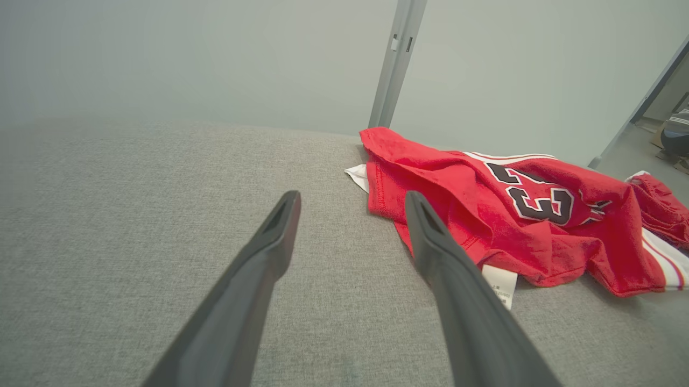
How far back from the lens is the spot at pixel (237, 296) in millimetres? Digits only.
67
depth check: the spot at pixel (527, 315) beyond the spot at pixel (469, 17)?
no
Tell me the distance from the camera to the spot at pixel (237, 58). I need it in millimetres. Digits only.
583
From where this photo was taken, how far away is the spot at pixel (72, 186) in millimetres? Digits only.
221
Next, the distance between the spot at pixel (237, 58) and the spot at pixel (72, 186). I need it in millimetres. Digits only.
464
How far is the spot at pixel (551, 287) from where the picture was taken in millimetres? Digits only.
230
